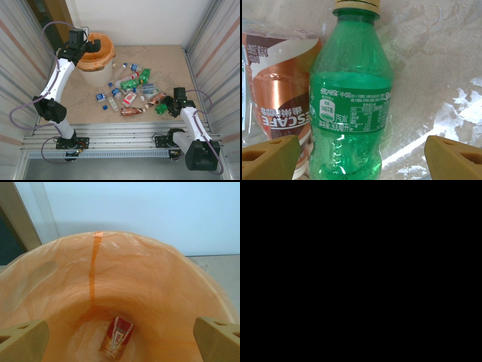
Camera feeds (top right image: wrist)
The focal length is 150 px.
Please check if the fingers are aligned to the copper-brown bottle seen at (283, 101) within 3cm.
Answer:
no
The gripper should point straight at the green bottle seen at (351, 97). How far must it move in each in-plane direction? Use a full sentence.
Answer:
The sideways and vertical offset from the gripper's axis to the green bottle seen at (351, 97) is 0.6cm to the left and 3.0cm up.
